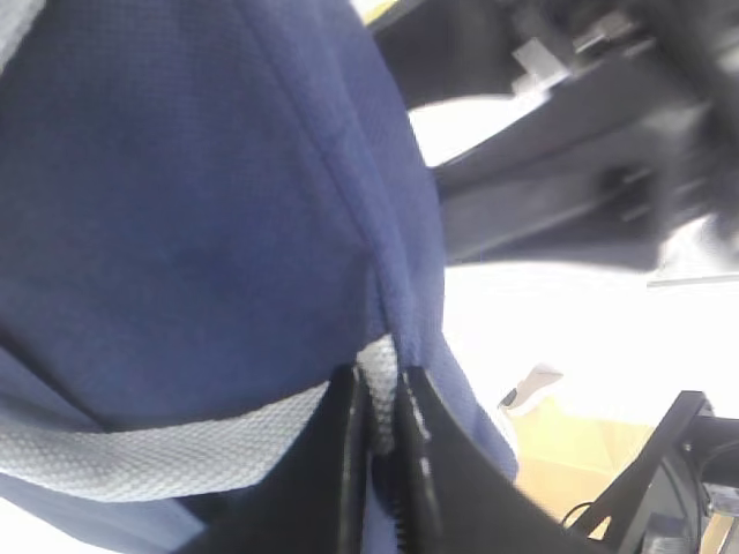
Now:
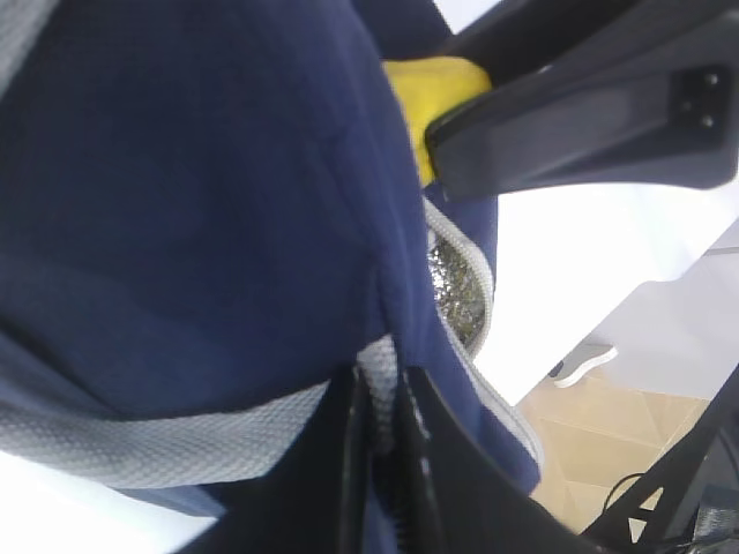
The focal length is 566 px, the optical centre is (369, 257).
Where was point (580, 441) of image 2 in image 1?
[534, 470]
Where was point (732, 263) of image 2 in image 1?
[674, 295]
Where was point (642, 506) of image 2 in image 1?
[591, 535]
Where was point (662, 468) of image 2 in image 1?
[610, 495]
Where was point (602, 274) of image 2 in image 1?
[548, 306]
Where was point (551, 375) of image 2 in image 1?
[505, 404]
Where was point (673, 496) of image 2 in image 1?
[622, 522]
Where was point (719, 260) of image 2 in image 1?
[662, 291]
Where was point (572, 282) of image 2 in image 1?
[520, 314]
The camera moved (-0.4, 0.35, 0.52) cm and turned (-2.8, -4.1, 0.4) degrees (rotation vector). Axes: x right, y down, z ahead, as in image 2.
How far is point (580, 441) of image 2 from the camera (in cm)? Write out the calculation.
Same point in image 1: (534, 470)
Lens distortion: small
Corrected for the turn = (534, 470) rotated by (2.8, 4.1, -0.4) degrees = (577, 442)
Disparity in x = 577 - 580 = -3 px, too small to triangulate
Depth by eye ≈ 164.5 cm
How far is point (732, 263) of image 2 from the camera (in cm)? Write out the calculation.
Same point in image 1: (674, 295)
Lens distortion: small
Corrected for the turn = (674, 295) rotated by (2.8, 4.1, -0.4) degrees = (728, 266)
Disparity in x = 728 - 732 = -4 px, too small to triangulate
Depth by eye ≈ 111.2 cm
